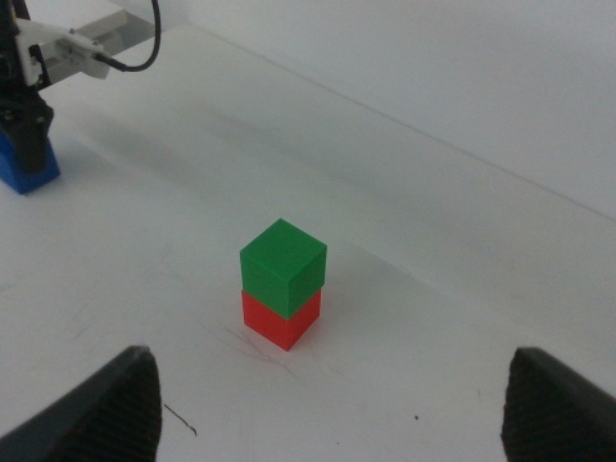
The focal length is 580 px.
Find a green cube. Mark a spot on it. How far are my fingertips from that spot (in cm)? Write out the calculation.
Where the fingertips would meet: at (338, 385), depth ≈ 11.9 cm
Green cube: at (284, 256), depth ≈ 45.2 cm
Ahead = object depth - fingertip depth = 45.2 - 11.9 = 33.3 cm
Right of the fingertips ≈ -2.3 cm
Down from the fingertips ≈ -1.2 cm
Total distance = √(ahead² + right² + down²) = √(33.3² + (-2.3)² + (-1.2)²) = 33.4 cm
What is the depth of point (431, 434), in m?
0.47
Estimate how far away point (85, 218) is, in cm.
61.4
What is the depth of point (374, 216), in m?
0.63
